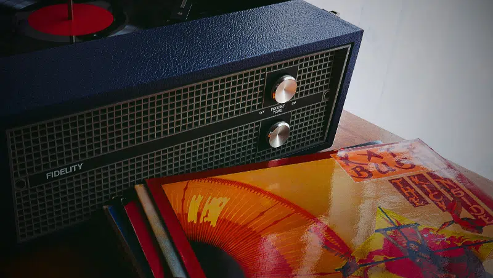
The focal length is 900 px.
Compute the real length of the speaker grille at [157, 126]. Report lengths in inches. 13.6
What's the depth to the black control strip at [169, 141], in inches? 36.3
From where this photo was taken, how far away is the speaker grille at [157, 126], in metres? 0.904
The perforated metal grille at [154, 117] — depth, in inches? 35.2
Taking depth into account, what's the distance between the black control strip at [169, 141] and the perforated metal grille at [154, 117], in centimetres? 3.9
